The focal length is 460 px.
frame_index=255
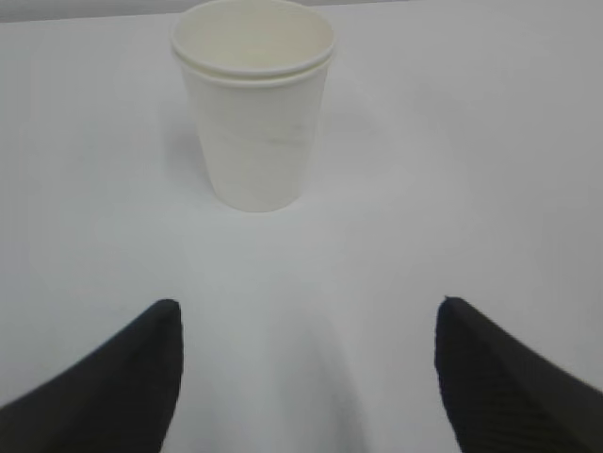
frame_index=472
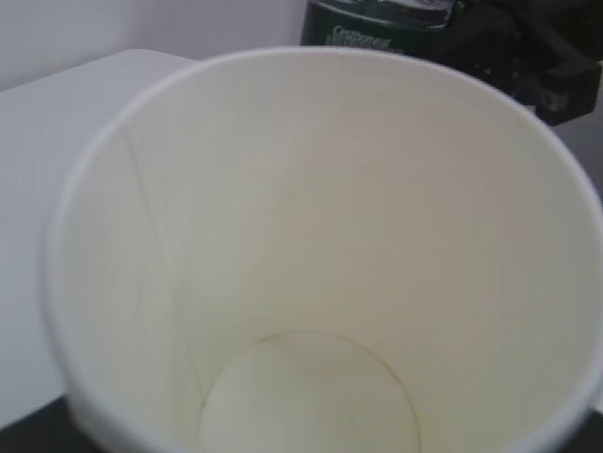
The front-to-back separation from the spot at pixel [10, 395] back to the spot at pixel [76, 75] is 14.0 in.
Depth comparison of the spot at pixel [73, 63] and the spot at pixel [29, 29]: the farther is the spot at pixel [73, 63].
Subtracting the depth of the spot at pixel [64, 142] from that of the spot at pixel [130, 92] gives 4.8 in.
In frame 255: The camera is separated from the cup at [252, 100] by 7.6 in.
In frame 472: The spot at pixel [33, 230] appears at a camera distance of 12.1 in.
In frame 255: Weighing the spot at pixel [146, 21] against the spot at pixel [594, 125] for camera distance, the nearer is the spot at pixel [594, 125].
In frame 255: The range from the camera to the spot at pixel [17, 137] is 11.3 in.
